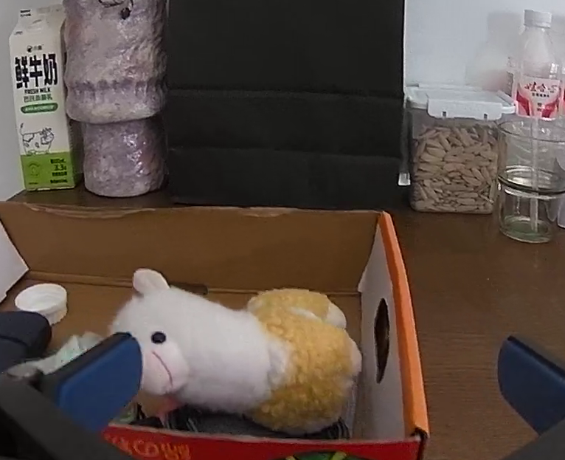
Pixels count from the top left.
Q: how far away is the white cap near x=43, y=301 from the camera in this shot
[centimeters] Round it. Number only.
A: 38
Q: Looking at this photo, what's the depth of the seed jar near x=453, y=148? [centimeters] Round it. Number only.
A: 55
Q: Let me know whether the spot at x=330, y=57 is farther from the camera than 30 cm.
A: yep
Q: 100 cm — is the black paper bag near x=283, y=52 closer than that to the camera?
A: yep
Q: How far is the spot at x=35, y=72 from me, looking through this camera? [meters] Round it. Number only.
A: 0.62
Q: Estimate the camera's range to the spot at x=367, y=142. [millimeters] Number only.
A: 559
